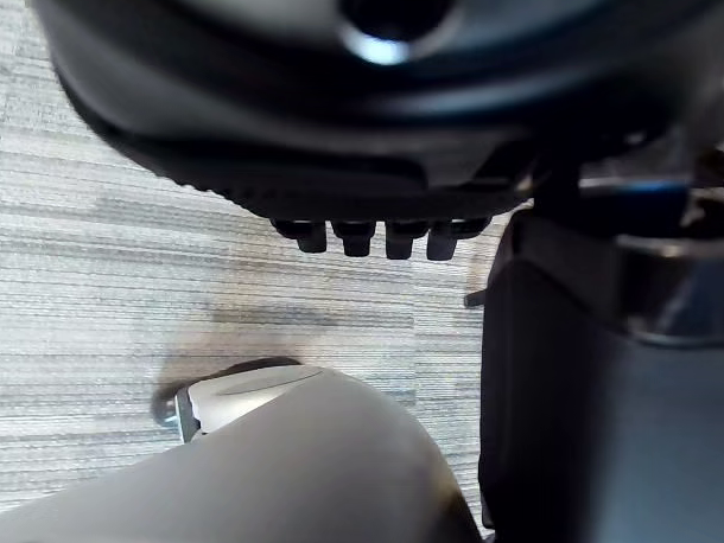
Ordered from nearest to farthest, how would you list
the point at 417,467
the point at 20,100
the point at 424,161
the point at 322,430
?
the point at 424,161 → the point at 417,467 → the point at 322,430 → the point at 20,100

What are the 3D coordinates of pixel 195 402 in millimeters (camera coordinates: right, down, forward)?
(-192, 151, 405)

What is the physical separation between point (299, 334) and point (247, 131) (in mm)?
461

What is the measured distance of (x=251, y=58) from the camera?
46 millimetres

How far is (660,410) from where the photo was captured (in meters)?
0.035

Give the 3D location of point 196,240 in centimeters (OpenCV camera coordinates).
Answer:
(-21.7, -4.0, 47.5)

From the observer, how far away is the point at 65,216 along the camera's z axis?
434 millimetres

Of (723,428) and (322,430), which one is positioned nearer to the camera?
(723,428)

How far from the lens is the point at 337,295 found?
1.708 feet

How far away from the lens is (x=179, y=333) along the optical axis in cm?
45.2

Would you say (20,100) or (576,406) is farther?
(20,100)

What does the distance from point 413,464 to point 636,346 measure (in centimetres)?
5.8

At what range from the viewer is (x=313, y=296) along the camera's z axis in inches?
20.09

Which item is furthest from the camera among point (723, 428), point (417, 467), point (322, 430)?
point (322, 430)

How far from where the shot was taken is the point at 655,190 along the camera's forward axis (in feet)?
0.150

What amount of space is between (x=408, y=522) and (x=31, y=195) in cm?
55.3

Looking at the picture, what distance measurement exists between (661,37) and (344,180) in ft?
0.144

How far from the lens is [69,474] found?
394 mm

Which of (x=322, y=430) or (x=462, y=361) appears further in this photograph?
(x=462, y=361)

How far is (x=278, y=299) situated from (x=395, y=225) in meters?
0.421

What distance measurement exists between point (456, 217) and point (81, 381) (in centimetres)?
50.4

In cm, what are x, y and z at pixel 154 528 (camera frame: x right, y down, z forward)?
(-4.2, 5.2, 6.9)

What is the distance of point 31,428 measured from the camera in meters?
0.392
